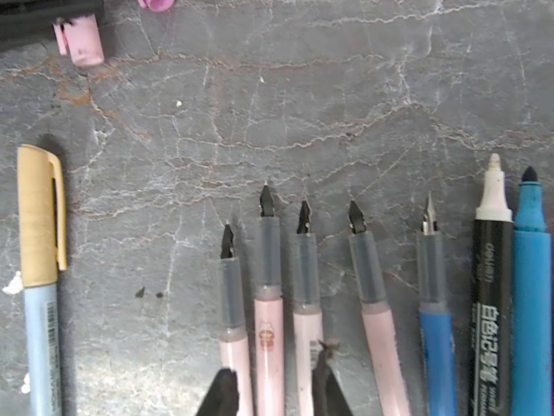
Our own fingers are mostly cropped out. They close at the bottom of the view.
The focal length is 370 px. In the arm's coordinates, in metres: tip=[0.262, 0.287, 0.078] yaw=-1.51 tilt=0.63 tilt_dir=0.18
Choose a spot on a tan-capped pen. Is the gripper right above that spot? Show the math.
Tan-capped pen: at (42, 318)
Spot straight below the gripper: (280, 341)
Gap right in the picture ~ -0.098 m
Gap up in the picture ~ 0.006 m
Picture right, in the arm's axes = (cos(yaw), sin(yaw)) = (cos(-1.51), sin(-1.51)) = (0.061, -0.998)
Picture up, in the arm's axes = (-sin(yaw), cos(yaw)) = (0.998, 0.061)
Move = gap right * picture right + gap up * picture up = -0.098 * (0.061, -0.998) + 0.006 * (0.998, 0.061) = (0.000, 0.098) m
Target = tip + move = (0.262, 0.287) + (0.000, 0.098) = (0.262, 0.385) m
Length of the move = sqrt(0.000**2 + 0.098**2) = 0.098 m
Lined up (within 0.02 m)? 0.098 >= 0.02, so no
